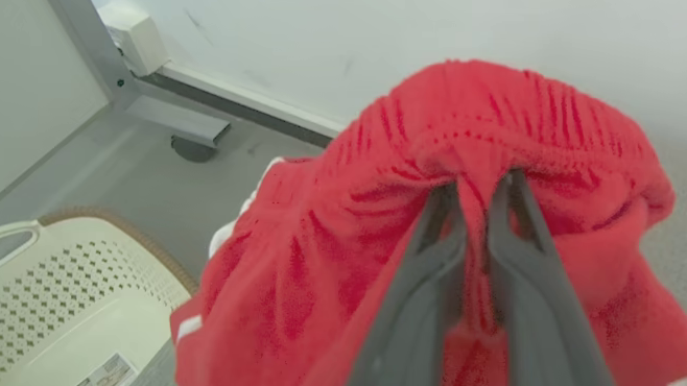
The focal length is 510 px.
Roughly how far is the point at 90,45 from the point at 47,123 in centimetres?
12.5

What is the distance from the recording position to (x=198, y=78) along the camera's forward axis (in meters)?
0.910

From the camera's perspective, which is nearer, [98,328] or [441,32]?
[441,32]

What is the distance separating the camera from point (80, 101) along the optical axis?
84.3 cm

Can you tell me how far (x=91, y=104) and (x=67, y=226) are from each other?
26.0cm

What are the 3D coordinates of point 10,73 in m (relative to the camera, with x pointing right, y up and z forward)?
(-0.416, 0.155, 0.748)

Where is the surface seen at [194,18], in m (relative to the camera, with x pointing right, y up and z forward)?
(-0.214, 0.261, 0.807)

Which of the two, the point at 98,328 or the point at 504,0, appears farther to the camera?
the point at 98,328

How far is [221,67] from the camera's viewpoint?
85.6 cm

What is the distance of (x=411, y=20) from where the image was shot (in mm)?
565

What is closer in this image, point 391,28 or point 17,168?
point 391,28

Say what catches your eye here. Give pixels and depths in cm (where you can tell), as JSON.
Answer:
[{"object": "metal frame post", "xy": [75, 4], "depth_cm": 76.7}, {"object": "cream perforated laundry basket", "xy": [13, 329], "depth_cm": 69.1}, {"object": "garment", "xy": [473, 223]}]

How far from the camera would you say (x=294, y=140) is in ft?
2.901

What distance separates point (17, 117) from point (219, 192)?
27.0 cm

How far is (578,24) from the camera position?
0.446 meters

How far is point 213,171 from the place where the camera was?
88.3cm

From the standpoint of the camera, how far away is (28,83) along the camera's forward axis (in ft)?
2.536

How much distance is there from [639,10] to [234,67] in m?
0.610
